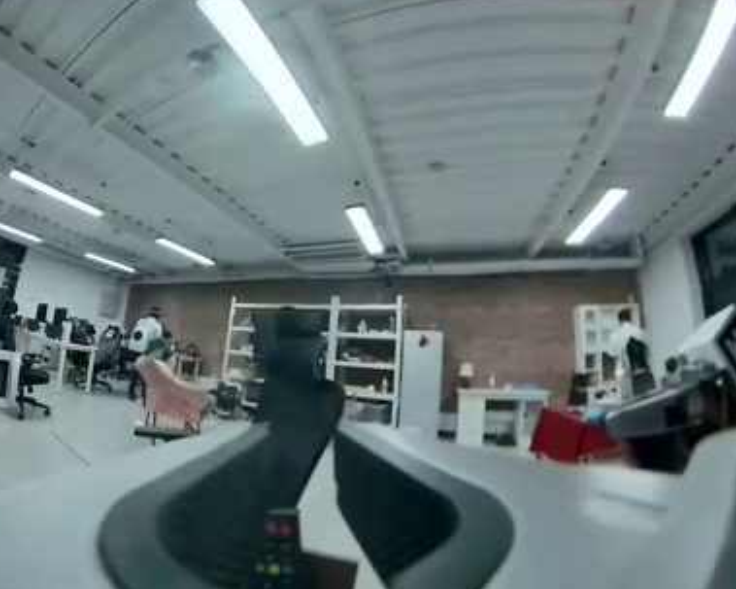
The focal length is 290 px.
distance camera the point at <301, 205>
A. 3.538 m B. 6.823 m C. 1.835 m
A
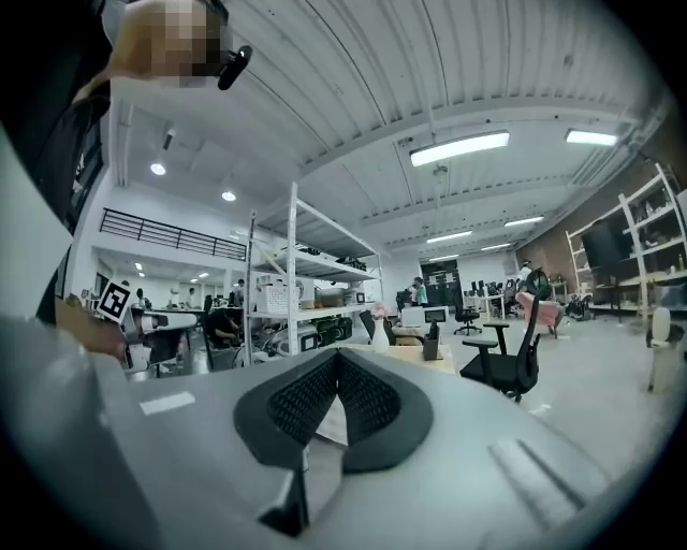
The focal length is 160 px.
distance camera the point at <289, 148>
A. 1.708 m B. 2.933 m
A
